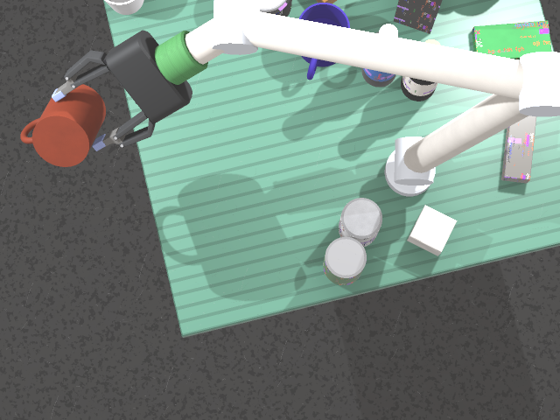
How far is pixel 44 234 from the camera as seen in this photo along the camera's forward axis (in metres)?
3.127

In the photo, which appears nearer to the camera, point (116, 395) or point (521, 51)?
point (521, 51)

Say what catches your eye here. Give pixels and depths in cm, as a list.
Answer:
- can (360, 220): 233.1 cm

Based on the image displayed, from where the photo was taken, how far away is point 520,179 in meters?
2.437

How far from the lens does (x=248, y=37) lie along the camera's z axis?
6.543 feet

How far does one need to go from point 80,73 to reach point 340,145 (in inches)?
35.64

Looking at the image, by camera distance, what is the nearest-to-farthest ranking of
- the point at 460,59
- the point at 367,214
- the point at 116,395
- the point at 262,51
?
the point at 460,59
the point at 367,214
the point at 262,51
the point at 116,395

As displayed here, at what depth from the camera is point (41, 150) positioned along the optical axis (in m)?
2.117

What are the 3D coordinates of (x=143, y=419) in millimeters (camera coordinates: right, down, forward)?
(-284, 438, 3067)

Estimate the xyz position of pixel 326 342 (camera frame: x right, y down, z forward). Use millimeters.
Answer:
(99, 279, 3090)

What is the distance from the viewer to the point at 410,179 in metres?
2.338

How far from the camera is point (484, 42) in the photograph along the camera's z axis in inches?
97.25

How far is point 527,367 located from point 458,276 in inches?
9.45

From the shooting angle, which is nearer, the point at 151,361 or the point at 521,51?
the point at 521,51

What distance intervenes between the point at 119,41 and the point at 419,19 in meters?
0.511

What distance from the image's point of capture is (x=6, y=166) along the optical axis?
3149mm

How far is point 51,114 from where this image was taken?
209.0 centimetres

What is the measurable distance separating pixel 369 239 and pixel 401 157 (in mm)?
140
